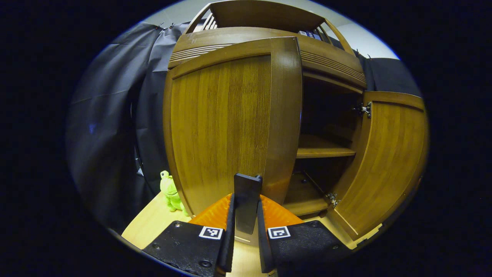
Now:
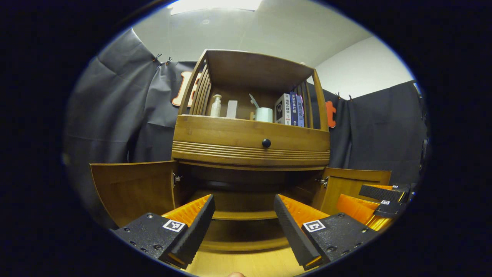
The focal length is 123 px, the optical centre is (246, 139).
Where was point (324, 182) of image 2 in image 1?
[367, 111]
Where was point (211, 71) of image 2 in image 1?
[217, 16]
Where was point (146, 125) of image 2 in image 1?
[151, 73]
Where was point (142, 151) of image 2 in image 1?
[146, 97]
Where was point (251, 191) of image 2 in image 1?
hidden
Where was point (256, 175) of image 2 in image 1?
hidden
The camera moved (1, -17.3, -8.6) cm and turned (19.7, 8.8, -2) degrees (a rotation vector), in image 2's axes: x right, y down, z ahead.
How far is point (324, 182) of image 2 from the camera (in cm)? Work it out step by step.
Same point in image 1: (367, 111)
Lens distortion: too large to triangulate
Depth by eye ≈ 34.7 cm
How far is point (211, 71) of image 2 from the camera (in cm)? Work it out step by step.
Same point in image 1: (217, 16)
Lens distortion: too large to triangulate
Depth by eye ≈ 60.4 cm
